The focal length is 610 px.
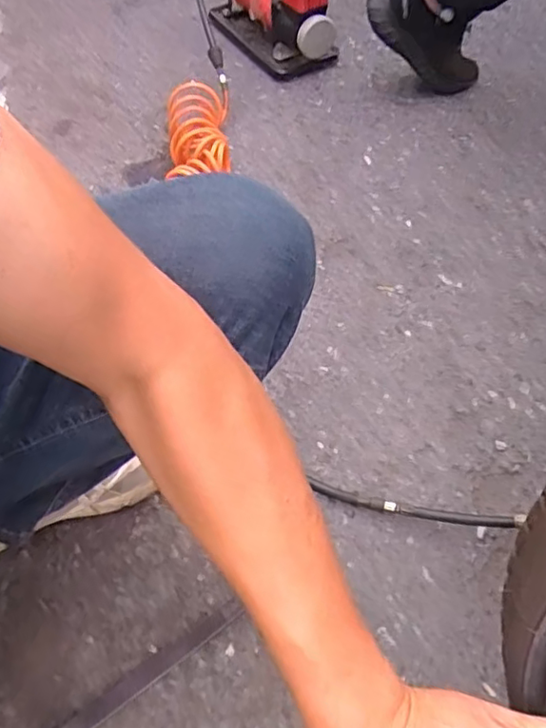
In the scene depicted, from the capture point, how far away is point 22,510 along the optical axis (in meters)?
0.52

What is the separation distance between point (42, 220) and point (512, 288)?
0.68 metres

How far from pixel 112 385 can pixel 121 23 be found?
1.18 metres

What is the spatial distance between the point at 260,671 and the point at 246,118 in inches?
32.20

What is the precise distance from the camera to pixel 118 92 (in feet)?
3.49

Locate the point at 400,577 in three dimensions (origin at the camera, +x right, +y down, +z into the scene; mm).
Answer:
(120, 201, 592)

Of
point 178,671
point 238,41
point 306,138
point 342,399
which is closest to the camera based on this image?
point 178,671

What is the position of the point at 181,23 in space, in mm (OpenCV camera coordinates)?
(-185, -687, 1181)

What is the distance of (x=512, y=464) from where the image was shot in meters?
0.65

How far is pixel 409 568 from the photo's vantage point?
0.60m

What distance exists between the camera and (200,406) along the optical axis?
29.3 cm

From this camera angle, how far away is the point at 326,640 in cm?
32.2

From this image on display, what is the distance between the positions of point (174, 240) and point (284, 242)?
0.215 ft

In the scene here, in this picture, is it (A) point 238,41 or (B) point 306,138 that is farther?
(A) point 238,41

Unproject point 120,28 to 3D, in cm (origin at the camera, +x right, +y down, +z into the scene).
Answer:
(-31.1, -68.6, 119.3)

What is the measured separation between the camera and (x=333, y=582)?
1.072 feet

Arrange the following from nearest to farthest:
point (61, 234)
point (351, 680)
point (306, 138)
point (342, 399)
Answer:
point (61, 234), point (351, 680), point (342, 399), point (306, 138)

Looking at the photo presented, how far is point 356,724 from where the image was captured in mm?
324

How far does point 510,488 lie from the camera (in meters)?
0.64

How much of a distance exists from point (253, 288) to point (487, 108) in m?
0.79

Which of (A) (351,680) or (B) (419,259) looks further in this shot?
(B) (419,259)

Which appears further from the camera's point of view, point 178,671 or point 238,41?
point 238,41

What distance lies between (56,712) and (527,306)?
66.6cm
